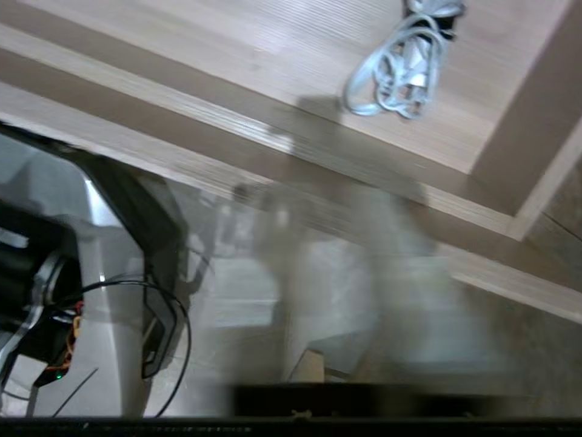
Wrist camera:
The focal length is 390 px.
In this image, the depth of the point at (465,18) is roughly 14.9 in.
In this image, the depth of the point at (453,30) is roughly 15.0 in.
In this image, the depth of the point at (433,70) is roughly 15.3 in.
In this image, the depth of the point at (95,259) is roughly 21.1 in.
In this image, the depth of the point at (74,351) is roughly 21.9 in.
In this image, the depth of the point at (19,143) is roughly 18.7 in.
